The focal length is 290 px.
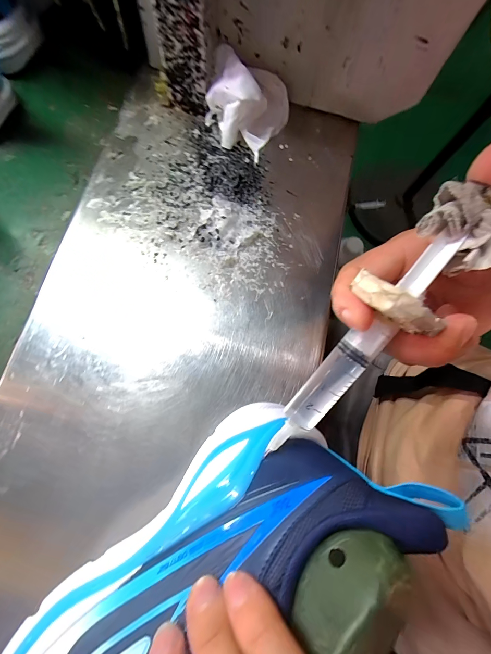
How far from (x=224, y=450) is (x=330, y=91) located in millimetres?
338

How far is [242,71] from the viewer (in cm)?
24.9

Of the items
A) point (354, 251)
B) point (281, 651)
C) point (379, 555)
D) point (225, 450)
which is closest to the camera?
point (281, 651)

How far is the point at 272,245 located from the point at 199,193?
3.28 inches

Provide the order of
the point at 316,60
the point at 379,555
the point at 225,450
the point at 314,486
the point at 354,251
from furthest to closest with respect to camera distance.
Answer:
the point at 354,251 → the point at 316,60 → the point at 225,450 → the point at 314,486 → the point at 379,555

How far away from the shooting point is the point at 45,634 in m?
0.131

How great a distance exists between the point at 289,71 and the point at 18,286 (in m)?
0.321

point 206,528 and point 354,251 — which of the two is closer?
point 206,528

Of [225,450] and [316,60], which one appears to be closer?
[225,450]

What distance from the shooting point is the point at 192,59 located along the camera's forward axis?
0.816 ft

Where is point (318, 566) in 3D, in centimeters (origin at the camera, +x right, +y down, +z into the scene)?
(3.0, 9.7, 11.8)

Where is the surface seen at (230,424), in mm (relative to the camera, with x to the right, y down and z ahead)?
(-9, 60, 180)

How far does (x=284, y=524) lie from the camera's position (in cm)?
12.6

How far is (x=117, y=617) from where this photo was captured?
0.128 meters

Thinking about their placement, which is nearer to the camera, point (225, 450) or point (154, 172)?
point (225, 450)

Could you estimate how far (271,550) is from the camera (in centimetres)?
12.1

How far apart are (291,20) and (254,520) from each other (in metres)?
0.359

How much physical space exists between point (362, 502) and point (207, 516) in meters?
0.072

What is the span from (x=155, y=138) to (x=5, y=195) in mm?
155

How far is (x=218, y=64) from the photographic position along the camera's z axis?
27.0 cm

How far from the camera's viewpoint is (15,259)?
0.271m

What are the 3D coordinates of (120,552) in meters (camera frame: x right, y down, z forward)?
(-0.065, 0.118, 0.152)

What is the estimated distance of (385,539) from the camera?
118 millimetres
